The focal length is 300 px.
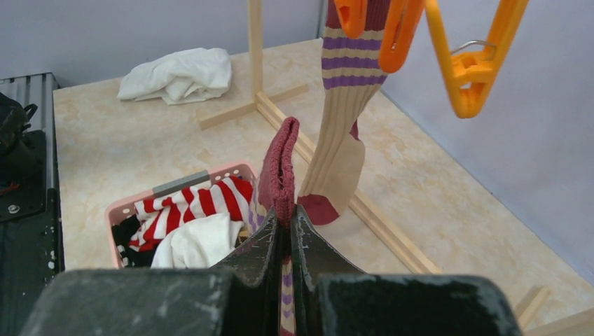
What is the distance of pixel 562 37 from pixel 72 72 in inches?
38.25

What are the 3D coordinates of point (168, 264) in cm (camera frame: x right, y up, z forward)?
(-15.1, -11.1, 35.4)

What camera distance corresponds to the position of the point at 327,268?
0.250 feet

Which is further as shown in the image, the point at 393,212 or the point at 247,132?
the point at 247,132

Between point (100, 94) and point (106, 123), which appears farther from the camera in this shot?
point (100, 94)

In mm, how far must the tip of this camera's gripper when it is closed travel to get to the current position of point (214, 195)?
258

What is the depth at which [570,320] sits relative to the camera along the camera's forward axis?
29.5cm

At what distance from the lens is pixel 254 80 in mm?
624

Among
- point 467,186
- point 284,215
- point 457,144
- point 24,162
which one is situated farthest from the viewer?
point 457,144

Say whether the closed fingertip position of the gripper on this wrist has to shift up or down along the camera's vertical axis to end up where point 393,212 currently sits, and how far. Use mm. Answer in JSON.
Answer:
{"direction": "down", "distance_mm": 53}

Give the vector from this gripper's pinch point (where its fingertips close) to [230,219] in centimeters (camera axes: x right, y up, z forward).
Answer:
(-8.3, -4.4, 24.8)

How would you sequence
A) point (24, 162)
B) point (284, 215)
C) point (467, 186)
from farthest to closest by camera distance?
point (467, 186), point (24, 162), point (284, 215)

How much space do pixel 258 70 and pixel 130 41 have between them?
1.204 feet

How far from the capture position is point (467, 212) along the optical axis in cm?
54.9

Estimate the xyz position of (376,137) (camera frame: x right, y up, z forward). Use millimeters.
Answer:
(171, 70, 656)

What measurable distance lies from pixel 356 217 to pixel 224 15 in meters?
0.63

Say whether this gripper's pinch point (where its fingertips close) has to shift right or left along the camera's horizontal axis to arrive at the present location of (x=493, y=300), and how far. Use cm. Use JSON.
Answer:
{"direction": "right", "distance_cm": 2.5}

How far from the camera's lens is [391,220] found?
0.52 meters

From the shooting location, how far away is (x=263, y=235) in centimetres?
10.2

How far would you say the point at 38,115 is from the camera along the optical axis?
2.001 feet

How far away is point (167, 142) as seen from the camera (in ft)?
1.95

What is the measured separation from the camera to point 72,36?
671 mm

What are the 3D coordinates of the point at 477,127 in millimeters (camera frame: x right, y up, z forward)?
(355, 83, 593)

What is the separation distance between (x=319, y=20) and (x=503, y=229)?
0.75 m

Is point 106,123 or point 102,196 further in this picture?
point 106,123

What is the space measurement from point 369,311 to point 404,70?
0.77 metres

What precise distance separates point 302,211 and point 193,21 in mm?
789
